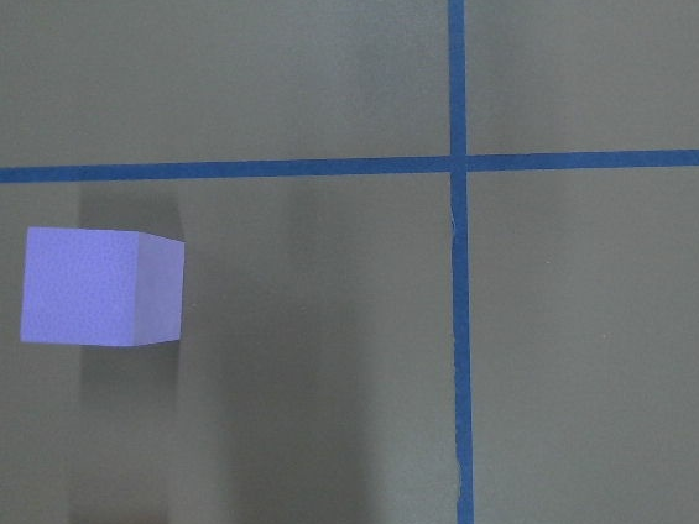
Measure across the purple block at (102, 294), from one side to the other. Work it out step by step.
Actual size ≈ 6.0 cm
Edge pixels: (100, 345), (105, 230)
Size in the image = sqrt((105 - 100)^2 + (345 - 230)^2) = 115 px
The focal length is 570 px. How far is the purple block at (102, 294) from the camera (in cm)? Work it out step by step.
Distance from the camera = focal length * actual size / size in the image = 570 * 6.0 / 115 = 29.7 cm
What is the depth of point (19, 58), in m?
0.365
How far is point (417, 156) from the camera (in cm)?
35.4
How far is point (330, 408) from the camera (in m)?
0.351
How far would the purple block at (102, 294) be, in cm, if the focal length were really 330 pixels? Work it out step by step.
Distance from the camera = focal length * actual size / size in the image = 330 * 6.0 / 115 = 17.2 cm
